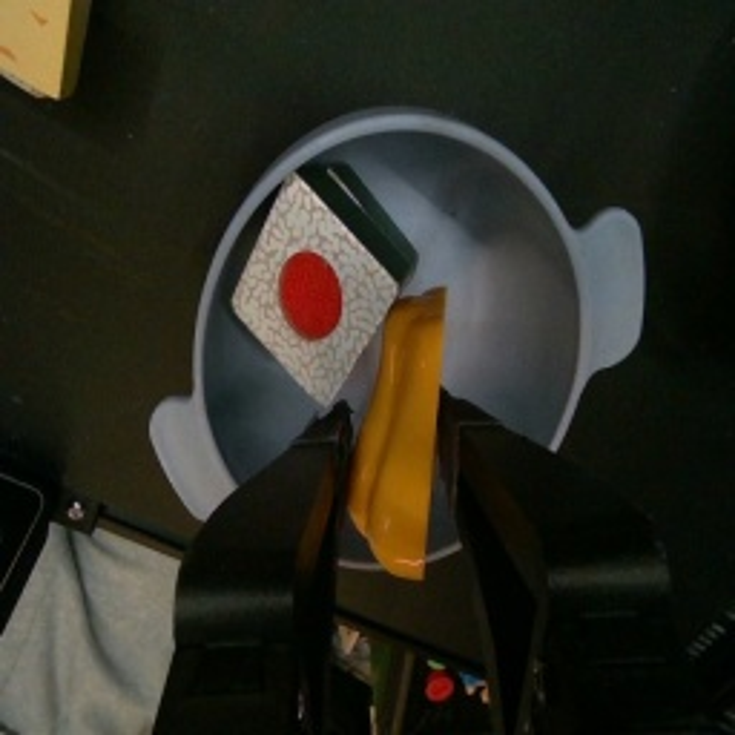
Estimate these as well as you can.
Can you tell me which is farther away, the surface at 653,612 or the surface at 724,394? Return JSON.
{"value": "surface at 724,394"}
The surface at 156,271 is how far from the camera? (in millimetres) Return JSON.
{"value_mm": 176}
I want to know how far the surface at 78,251 is from the camera. (in millimetres) Return JSON.
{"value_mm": 172}
Measure the surface at 156,271 to the surface at 101,667, straight line. (in millimetres) Return JSON.
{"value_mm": 425}
